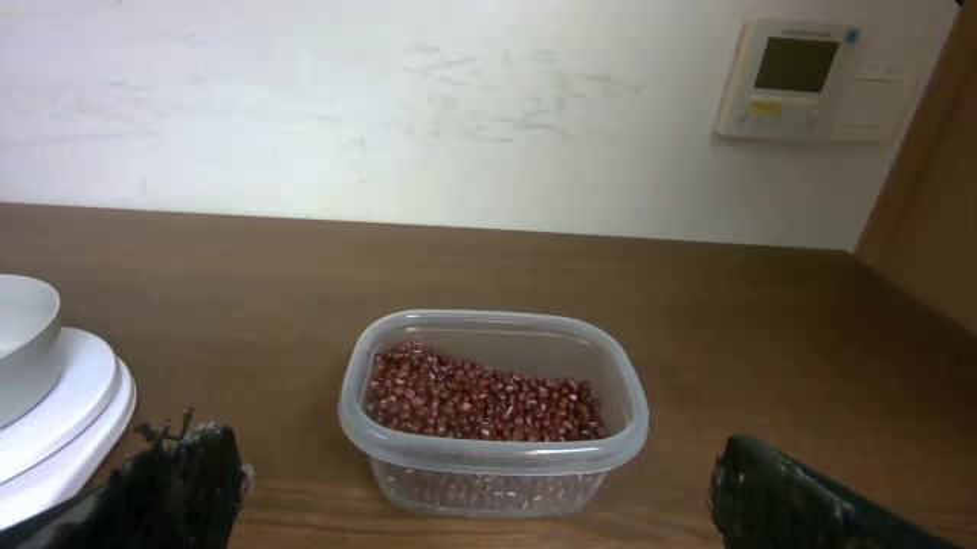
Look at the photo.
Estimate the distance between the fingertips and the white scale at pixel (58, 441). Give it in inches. ~11.3 inches
